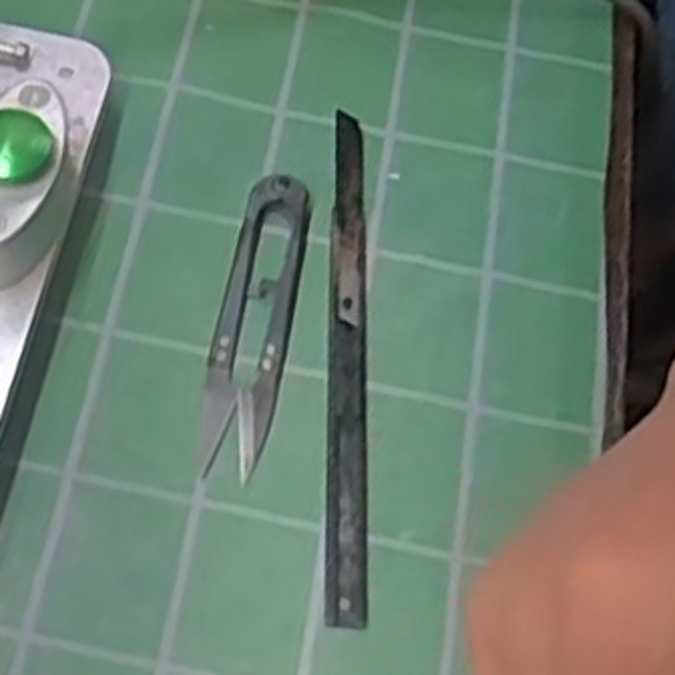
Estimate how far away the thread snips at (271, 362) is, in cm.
35.3
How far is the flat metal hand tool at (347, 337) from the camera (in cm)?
35.1
